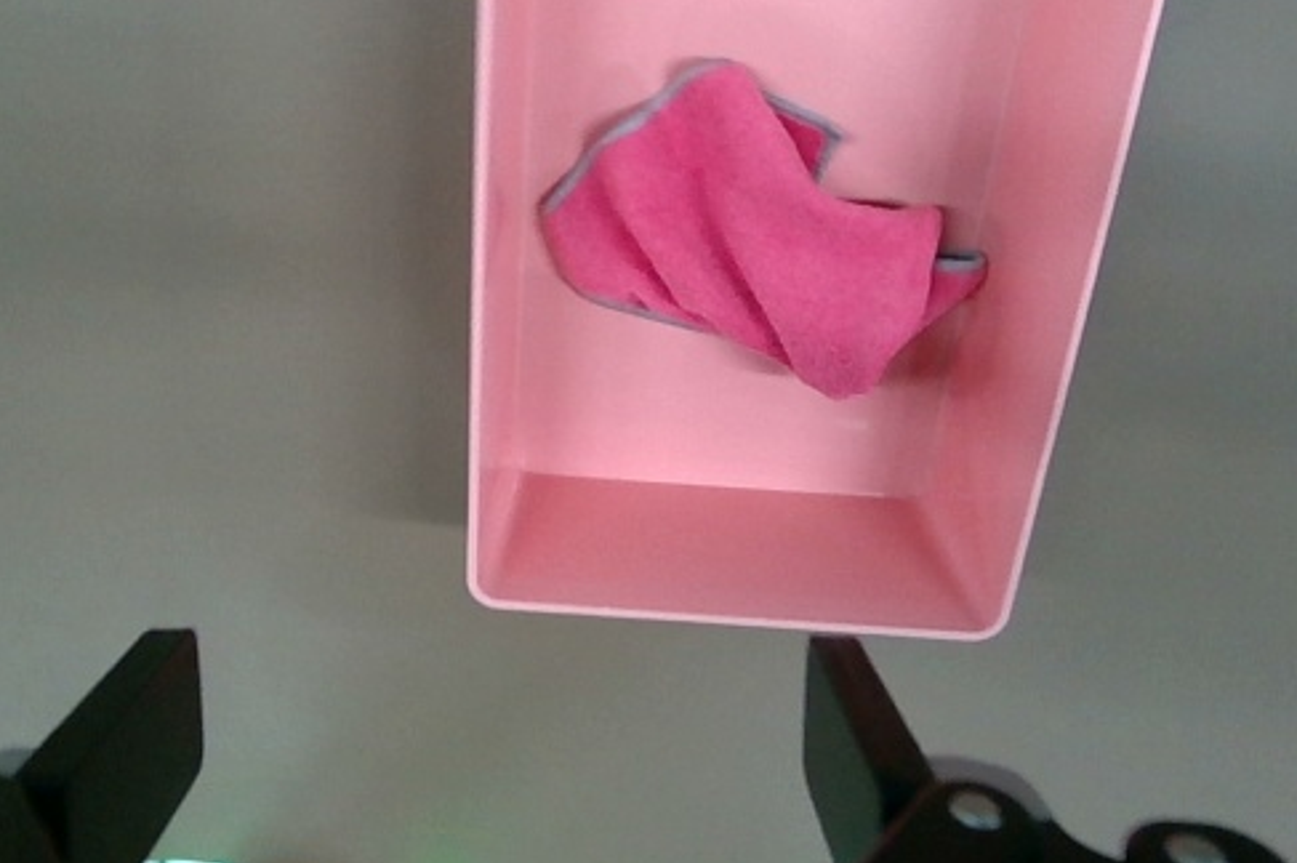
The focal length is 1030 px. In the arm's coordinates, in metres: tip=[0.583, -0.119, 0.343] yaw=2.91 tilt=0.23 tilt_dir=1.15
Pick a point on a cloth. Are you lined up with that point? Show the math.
Cloth: at (752, 241)
Spot straight below the gripper: (582, 169)
Offset right in the picture: about 0.077 m
Offset up in the picture: about -0.024 m
Picture right, in the arm's axes = (cos(yaw), sin(yaw)) = (cos(2.91), sin(2.91)) = (-0.973, 0.230)
Picture up, in the arm's axes = (-sin(yaw), cos(yaw)) = (-0.230, -0.973)
Move = offset right * picture right + offset up * picture up = 0.077 * (-0.973, 0.230) + (-0.024) * (-0.230, -0.973) = (-0.069, 0.041) m
Goal = tip + move = (0.583, -0.119) + (-0.069, 0.041) = (0.514, -0.078) m
Length of the move = sqrt((-0.069)^2 + 0.041^2) = 0.080 m
Lined up (within 0.02 m)? 0.080 >= 0.02, so no
